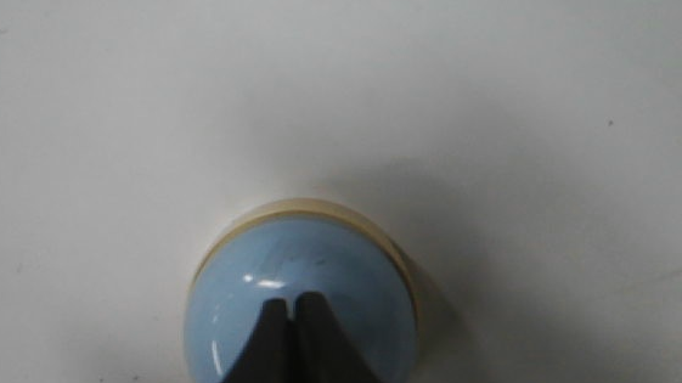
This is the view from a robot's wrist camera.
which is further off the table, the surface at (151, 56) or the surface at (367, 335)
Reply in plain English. The one that's higher is the surface at (367, 335).
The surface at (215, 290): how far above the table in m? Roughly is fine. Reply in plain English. The surface at (215, 290) is 0.03m above the table.
